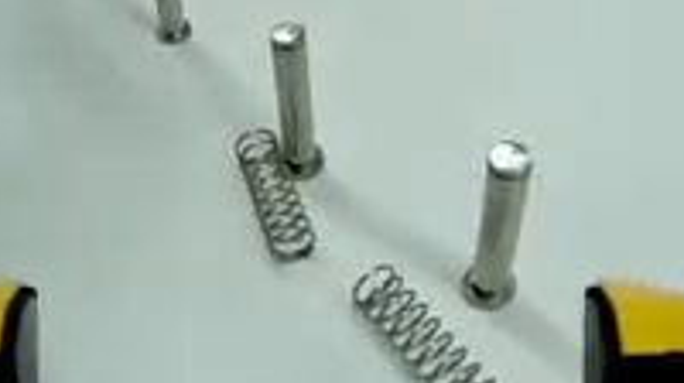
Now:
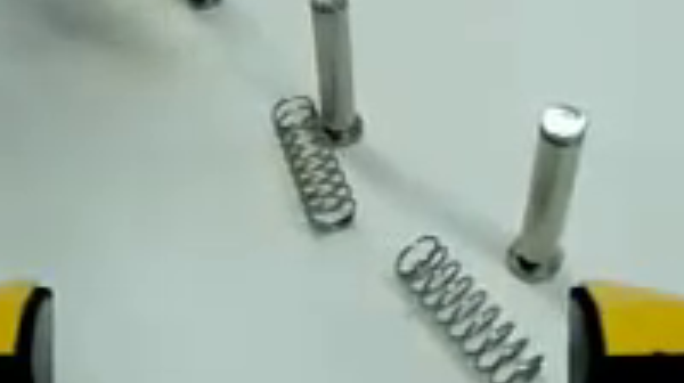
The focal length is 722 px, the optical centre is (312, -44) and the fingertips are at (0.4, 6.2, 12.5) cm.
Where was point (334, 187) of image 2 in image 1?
[294, 218]
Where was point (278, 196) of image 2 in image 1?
[241, 226]
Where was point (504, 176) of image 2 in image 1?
[458, 207]
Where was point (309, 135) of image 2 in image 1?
[271, 168]
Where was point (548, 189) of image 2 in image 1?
[499, 220]
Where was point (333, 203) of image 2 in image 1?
[293, 234]
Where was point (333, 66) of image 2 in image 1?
[293, 102]
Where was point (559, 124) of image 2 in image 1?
[506, 160]
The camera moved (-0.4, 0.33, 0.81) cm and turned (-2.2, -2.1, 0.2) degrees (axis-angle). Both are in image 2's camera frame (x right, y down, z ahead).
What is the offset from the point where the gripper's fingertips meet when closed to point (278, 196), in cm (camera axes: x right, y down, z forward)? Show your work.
Match in image 1: (241, 226)
Lens distortion: too large to triangulate
Estimated depth ≈ 22.2 cm
Right of the camera ≈ -1.1 cm
Down from the camera ≈ 7.7 cm
Offset = (right, down, depth) - fingertips = (-1.1, 7.7, 22.2) - (0.4, 6.2, 12.5) = (-1.5, 1.5, 9.7) cm
Would closing now pinch that exact spot? no
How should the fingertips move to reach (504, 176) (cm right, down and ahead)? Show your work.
Match in image 1: (458, 207)
Lens distortion: too large to triangulate
Estimated depth ≈ 22.1 cm
Right of the camera ≈ 6.2 cm
Down from the camera ≈ 7.1 cm
Offset = (right, down, depth) - fingertips = (6.2, 7.1, 22.1) - (0.4, 6.2, 12.5) = (5.8, 0.9, 9.6) cm
Would closing now pinch that exact spot? no
